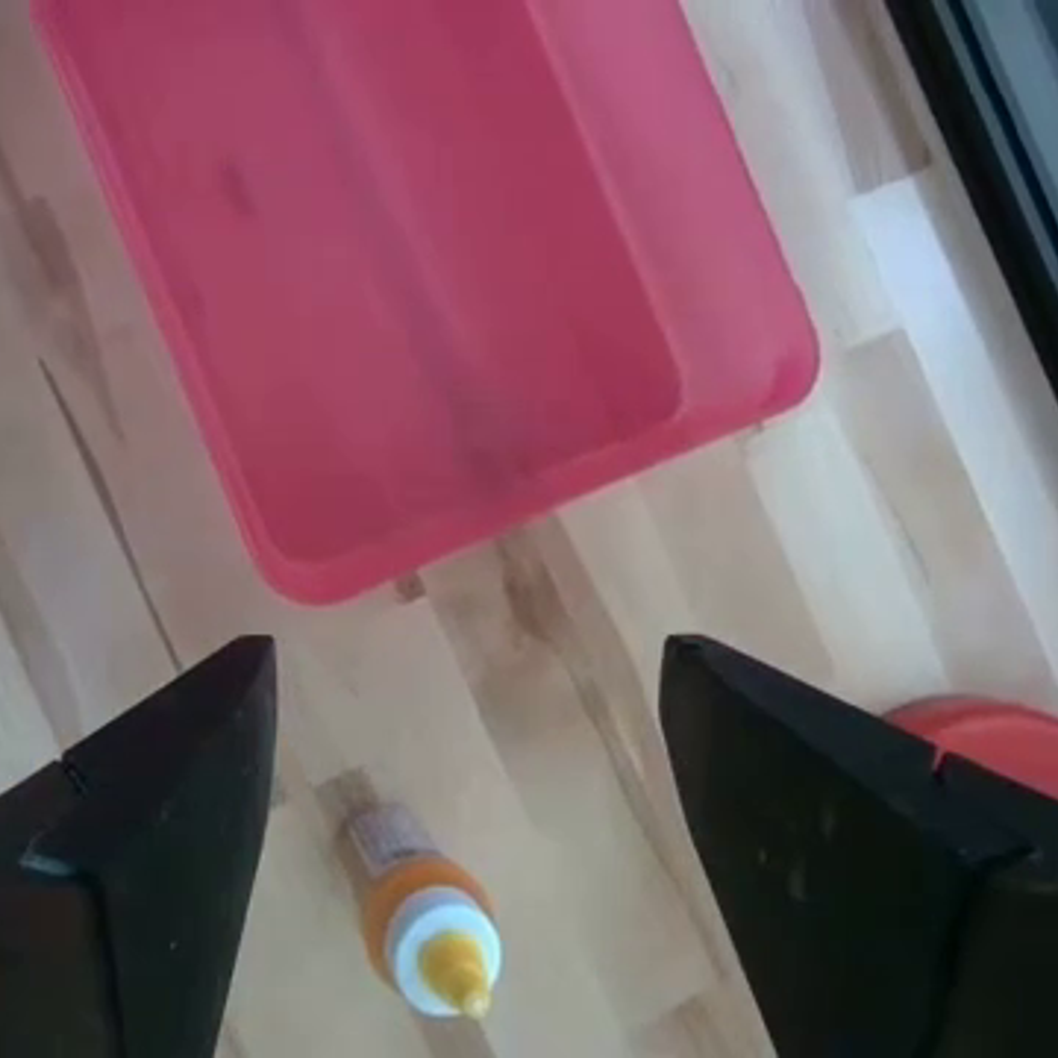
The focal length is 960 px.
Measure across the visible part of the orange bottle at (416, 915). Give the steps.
Real size ≈ 3.4 cm
Endpoints: (362, 929), (485, 898)
Apparent size = √((485 − 362)² + (929 − 898)²) = 127 px
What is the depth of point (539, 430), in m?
0.35
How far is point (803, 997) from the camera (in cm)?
8.4
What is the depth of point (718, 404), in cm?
35.8
